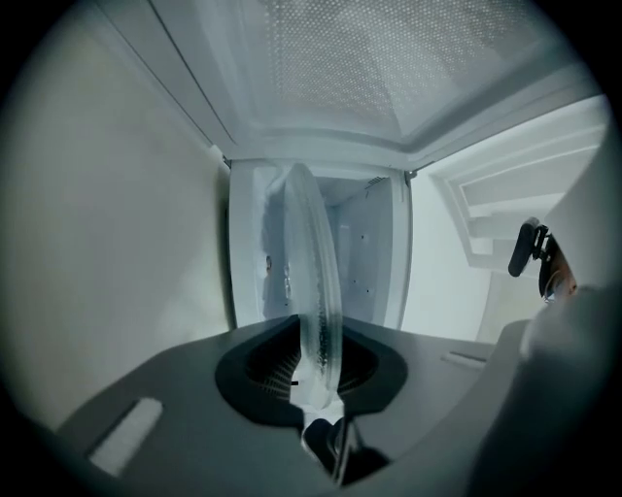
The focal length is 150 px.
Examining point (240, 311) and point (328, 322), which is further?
point (240, 311)

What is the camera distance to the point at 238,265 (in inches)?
6.09

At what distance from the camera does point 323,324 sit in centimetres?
8.6

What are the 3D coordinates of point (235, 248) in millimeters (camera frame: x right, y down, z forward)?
(-83, 2, 152)

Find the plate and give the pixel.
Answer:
(311, 282)

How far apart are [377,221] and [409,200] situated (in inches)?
2.28

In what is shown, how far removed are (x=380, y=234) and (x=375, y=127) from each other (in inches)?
5.70

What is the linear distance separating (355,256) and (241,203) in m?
0.266

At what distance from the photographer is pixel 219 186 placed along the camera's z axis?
0.149 metres

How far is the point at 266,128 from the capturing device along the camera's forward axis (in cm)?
10.4

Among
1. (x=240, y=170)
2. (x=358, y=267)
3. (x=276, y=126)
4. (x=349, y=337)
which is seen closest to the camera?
(x=349, y=337)

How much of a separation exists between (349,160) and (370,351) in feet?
0.576

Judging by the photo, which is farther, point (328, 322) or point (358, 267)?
point (358, 267)

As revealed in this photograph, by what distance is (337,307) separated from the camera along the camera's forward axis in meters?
0.086

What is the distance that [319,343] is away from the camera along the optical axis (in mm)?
87

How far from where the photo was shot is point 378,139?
0.366 ft

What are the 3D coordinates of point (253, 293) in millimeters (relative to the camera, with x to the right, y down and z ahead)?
(-68, 55, 163)

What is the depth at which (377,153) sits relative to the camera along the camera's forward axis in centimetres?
13.0
